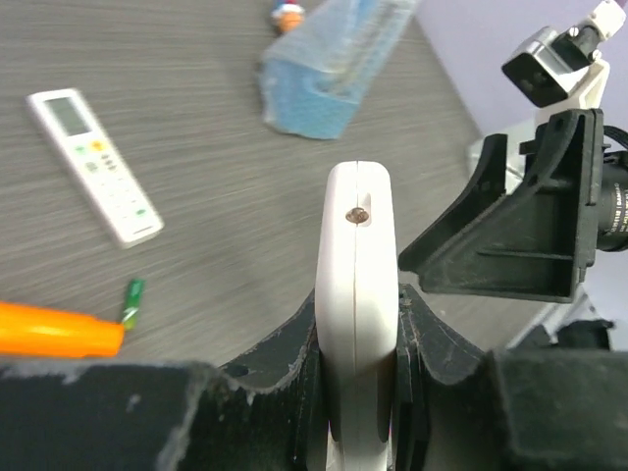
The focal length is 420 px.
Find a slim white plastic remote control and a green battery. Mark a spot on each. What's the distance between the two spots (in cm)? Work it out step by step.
Slim white plastic remote control: pixel (64, 115), depth ~ 36.2 cm
Green battery: pixel (136, 285), depth ~ 35.4 cm
Difference in the image plane ~ 16.1 cm
Depth difference = 36.2 - 35.4 = 0.8 cm
Distance = sqrt(difference in the image plane**2 + depth difference**2) = sqrt(16.1**2 + 0.8**2) = 16.1 cm
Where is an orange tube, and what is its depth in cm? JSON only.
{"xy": [3, 329], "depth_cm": 27.4}
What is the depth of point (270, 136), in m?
0.516
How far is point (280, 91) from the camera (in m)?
0.505
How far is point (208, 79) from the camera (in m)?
0.492
